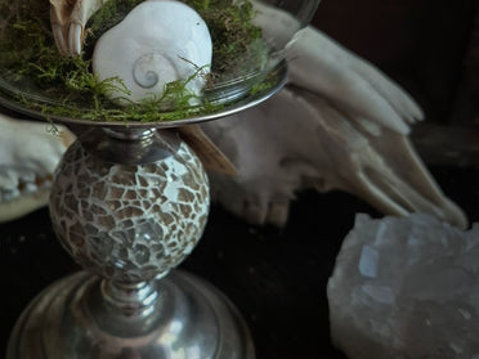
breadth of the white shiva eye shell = 1.4 inches
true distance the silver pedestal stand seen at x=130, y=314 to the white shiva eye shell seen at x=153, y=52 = 4.8 inches
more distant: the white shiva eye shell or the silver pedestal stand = the silver pedestal stand
